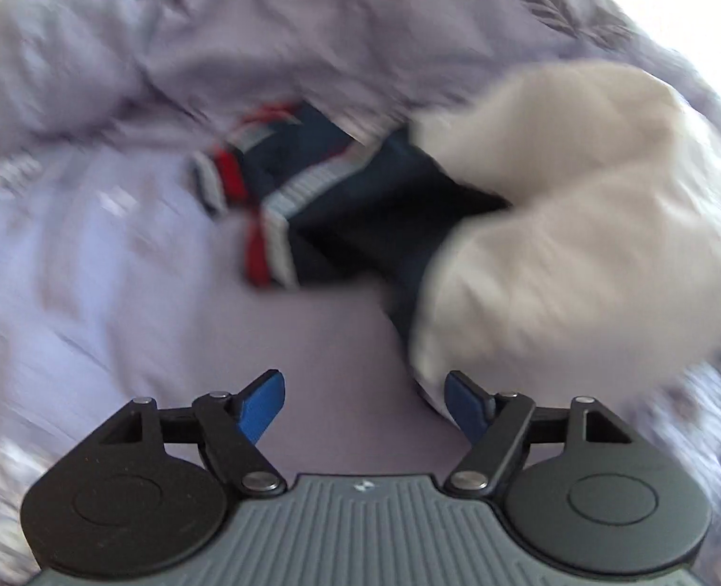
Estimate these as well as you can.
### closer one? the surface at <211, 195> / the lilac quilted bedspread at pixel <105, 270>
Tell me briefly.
The lilac quilted bedspread at pixel <105, 270>, by the look of it.

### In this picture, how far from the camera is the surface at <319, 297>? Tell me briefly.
Approximately 27.0 centimeters.

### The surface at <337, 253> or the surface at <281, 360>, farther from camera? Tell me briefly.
The surface at <337, 253> is further away.

